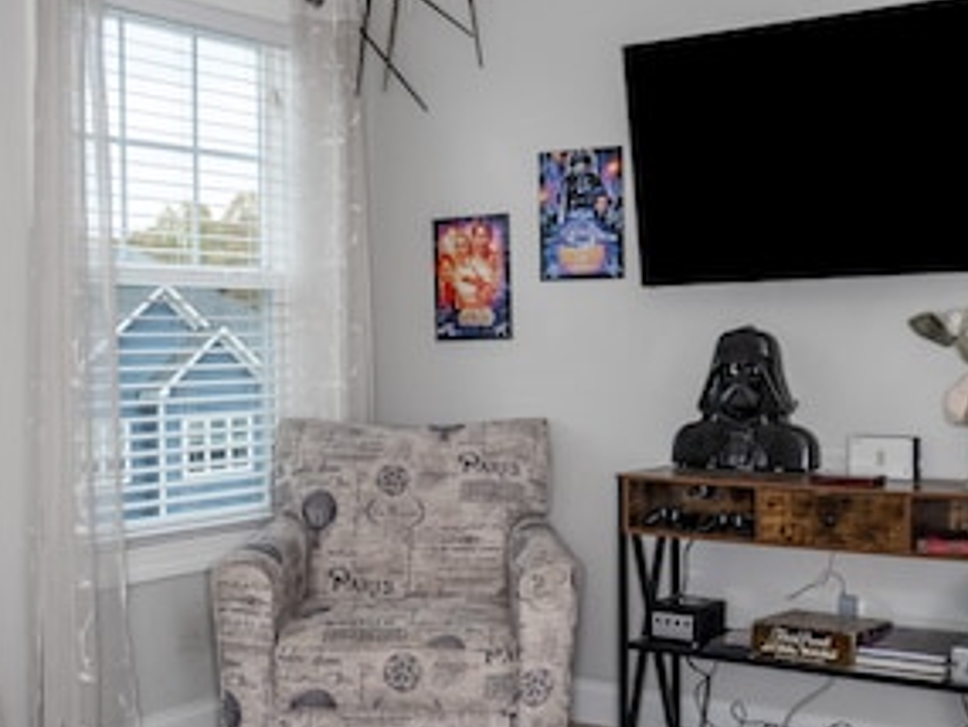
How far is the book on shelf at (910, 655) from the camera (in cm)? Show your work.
Edges: (856, 646), (951, 657)
Physical span: about 23.8 cm
Span in pixels = sqrt((951 - 856)^2 + (657 - 646)^2) = 96 px
Focal length: about 1400 px
Depth = focal length * physical span / span in pixels = 1400 * 23.8 / 96 = 347.1 cm
